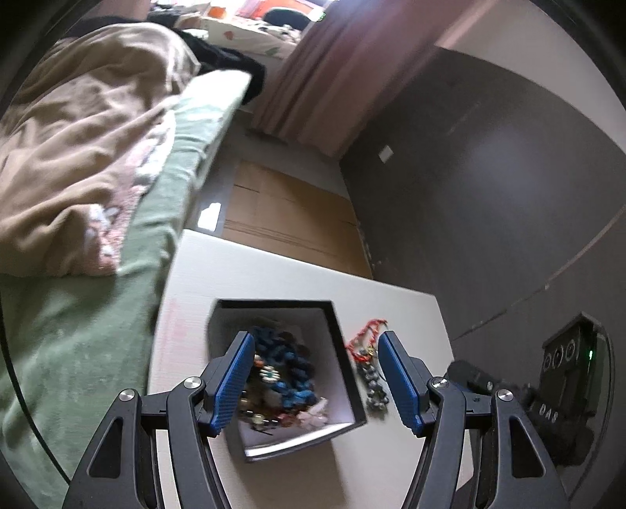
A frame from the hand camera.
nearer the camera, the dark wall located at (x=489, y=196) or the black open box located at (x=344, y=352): the black open box
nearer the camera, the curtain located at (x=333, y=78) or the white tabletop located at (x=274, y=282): the white tabletop
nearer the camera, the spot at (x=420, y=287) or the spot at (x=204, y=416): the spot at (x=204, y=416)
